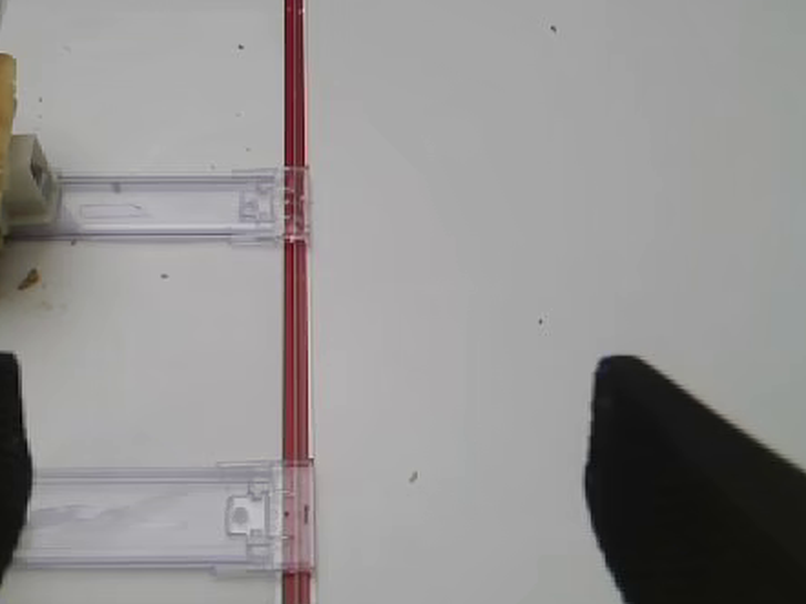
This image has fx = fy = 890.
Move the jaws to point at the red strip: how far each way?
left: 0.1 in; down: 6.8 in
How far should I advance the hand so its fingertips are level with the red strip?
5.5 in
